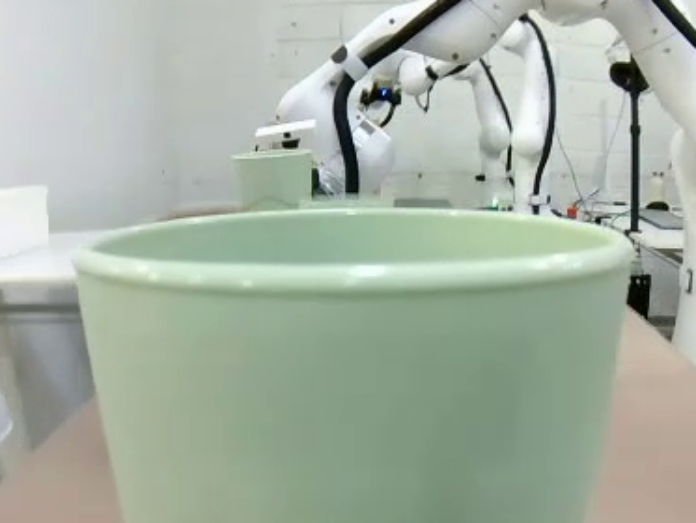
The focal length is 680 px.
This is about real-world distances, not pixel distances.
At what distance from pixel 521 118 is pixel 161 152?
6.780 ft

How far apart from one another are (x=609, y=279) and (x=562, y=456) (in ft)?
0.068

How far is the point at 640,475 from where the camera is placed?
42.6cm

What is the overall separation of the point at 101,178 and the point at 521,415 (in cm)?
283.9

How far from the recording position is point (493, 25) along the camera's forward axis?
824 millimetres

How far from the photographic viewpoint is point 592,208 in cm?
289.1

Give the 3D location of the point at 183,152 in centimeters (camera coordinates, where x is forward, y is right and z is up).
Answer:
(359.0, -88.1, 60.7)

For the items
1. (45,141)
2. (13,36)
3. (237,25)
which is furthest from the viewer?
(237,25)

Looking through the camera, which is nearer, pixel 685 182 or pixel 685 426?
pixel 685 426

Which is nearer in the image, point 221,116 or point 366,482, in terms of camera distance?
point 366,482

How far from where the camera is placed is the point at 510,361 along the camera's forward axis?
64mm

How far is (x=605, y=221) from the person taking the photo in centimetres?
254.7

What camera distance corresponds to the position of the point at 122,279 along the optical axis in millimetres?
67

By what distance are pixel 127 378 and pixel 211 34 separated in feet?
12.145

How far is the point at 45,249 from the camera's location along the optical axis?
1.478 m

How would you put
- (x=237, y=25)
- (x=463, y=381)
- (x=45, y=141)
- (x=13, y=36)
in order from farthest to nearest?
(x=237, y=25) → (x=45, y=141) → (x=13, y=36) → (x=463, y=381)

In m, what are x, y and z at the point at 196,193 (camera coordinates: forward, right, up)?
(3.637, -0.818, 0.382)

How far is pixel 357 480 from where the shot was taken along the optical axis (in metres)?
0.064

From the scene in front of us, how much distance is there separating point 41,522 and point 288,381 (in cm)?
39.5

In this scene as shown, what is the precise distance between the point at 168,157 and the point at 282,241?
11.715ft

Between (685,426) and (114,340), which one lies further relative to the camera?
(685,426)

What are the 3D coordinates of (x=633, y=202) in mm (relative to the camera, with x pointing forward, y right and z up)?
(2360, 1054, 237)

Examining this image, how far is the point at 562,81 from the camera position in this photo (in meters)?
3.360
